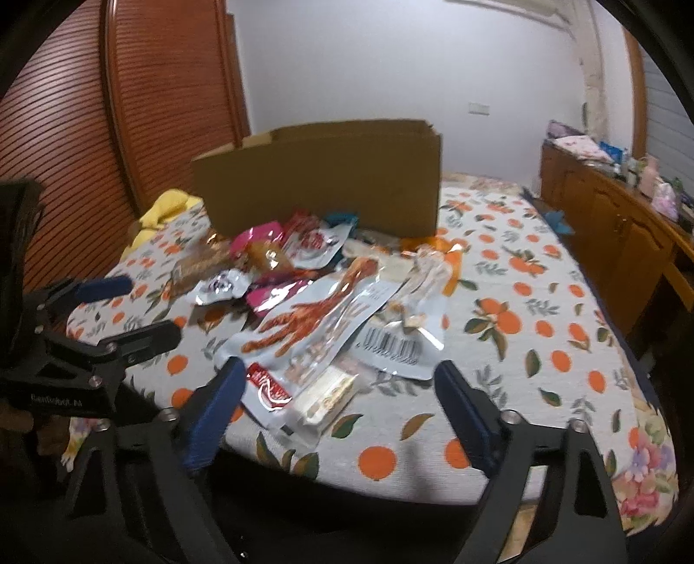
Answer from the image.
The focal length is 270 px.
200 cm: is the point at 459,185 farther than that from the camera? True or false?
false

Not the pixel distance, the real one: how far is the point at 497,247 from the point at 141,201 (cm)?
about 103.0 cm

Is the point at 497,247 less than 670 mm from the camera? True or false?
true

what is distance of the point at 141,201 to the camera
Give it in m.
about 0.720 m

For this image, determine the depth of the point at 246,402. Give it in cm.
about 15.2 cm

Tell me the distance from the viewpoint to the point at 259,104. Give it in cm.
about 189.1 cm

